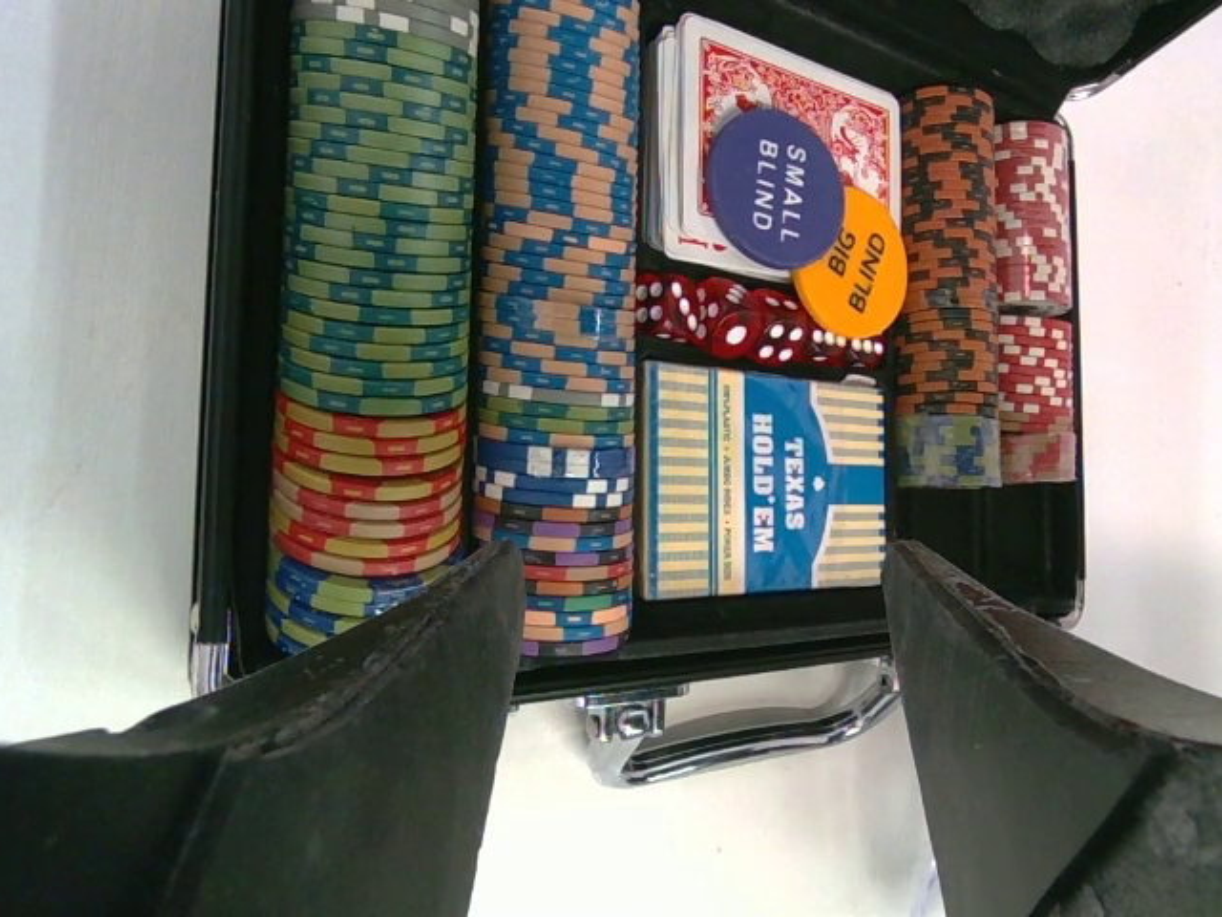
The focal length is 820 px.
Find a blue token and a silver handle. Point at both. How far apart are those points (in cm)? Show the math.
Blue token: at (772, 170), depth ≈ 24.3 cm
Silver handle: at (745, 736), depth ≈ 26.5 cm
Difference across the image ≈ 17.5 cm
Depth difference = 26.5 - 24.3 = 2.2 cm
Distance = sqrt(difference across the image^2 + depth difference^2) = sqrt(17.5^2 + 2.2^2) = 17.6 cm
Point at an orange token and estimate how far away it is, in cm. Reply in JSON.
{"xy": [852, 285], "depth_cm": 26.3}
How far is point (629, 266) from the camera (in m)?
0.206
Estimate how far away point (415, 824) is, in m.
0.094
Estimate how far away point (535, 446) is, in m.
0.190
